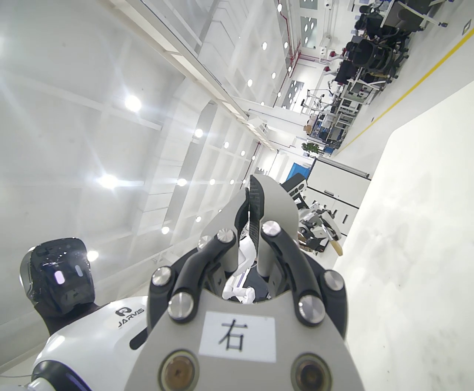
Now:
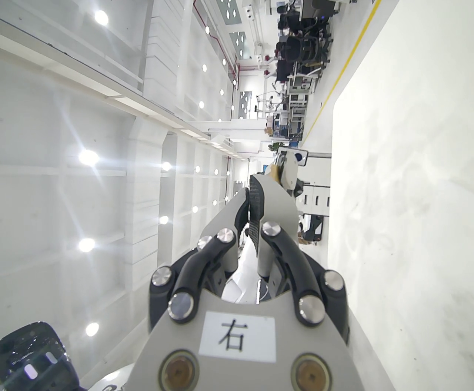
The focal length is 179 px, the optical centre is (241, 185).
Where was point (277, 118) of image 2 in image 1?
[320, 119]
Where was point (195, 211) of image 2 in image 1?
[211, 184]
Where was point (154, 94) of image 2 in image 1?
[208, 60]
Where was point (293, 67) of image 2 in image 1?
[357, 71]
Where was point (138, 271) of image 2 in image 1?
[145, 221]
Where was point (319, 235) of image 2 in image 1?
[323, 247]
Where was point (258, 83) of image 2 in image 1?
[313, 76]
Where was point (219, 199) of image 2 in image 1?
[237, 179]
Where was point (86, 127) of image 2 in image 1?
[137, 74]
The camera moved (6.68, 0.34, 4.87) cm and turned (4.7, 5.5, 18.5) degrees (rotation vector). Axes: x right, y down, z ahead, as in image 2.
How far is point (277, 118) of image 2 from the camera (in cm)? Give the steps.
In image 1: (320, 119)
Lens distortion: small
Without the rotation = (320, 119) rotated by (-4.7, -5.5, -18.5) degrees = (278, 119)
Disparity in x = 278 - 277 = 1 px, too small to triangulate
Depth by eye ≈ 616.1 cm
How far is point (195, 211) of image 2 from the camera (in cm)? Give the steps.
In image 1: (211, 184)
Lens distortion: small
Without the rotation = (211, 184) rotated by (-4.7, -5.5, -18.5) degrees = (197, 211)
Disparity in x = 197 - 195 = 2 px, too small to triangulate
Depth by eye ≈ 583.7 cm
